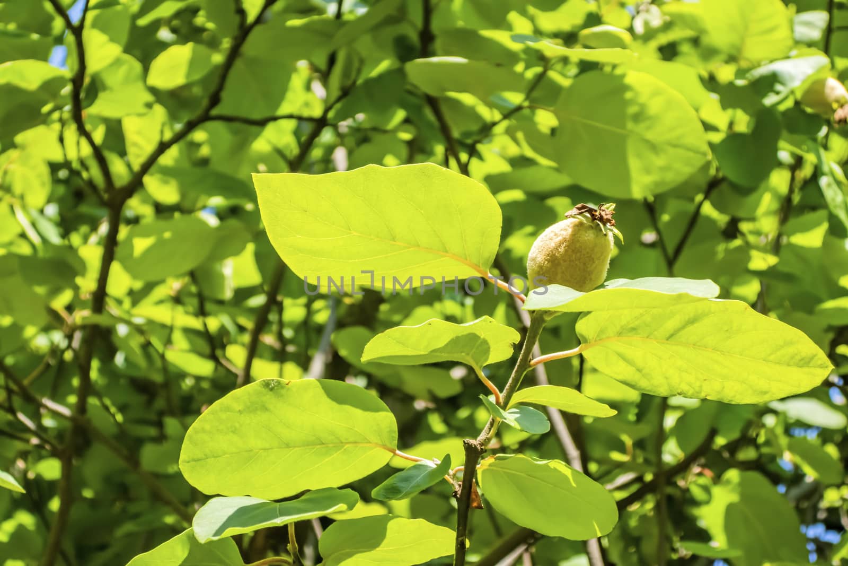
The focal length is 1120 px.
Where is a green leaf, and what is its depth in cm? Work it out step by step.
Pixel: (704, 350)
Opposite edges: (579, 335), (829, 366)
Size in the image = sqrt((829 - 579)^2 + (366 - 335)^2) = 252 px
True size ≈ 7.5 cm
Distance from the camera = focal length * true size / size in the image = 1120 * 7.5 / 252 = 33.3 cm
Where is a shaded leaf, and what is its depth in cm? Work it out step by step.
Pixel: (286, 438)
Opposite edges: (180, 454), (395, 424)
Size in the image = sqrt((395 - 180)^2 + (454 - 424)^2) = 217 px
True size ≈ 6.9 cm
Distance from the camera = focal length * true size / size in the image = 1120 * 6.9 / 217 = 35.6 cm
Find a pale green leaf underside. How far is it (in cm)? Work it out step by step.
Pixel: (381, 224)
Opposite edges: (262, 217), (500, 229)
Size in the image = sqrt((500 - 262)^2 + (229 - 217)^2) = 238 px
True size ≈ 7.3 cm
Distance from the camera = focal length * true size / size in the image = 1120 * 7.3 / 238 = 34.4 cm
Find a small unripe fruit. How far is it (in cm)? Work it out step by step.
Pixel: (574, 250)
Opposite edges: (532, 288), (614, 208)
Size in the image = sqrt((614 - 532)^2 + (288 - 208)^2) = 115 px
True size ≈ 3.5 cm
Distance from the camera = focal length * true size / size in the image = 1120 * 3.5 / 115 = 34.1 cm
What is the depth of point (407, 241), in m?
0.349
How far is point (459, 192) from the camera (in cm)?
34.1
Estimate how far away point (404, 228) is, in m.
0.344
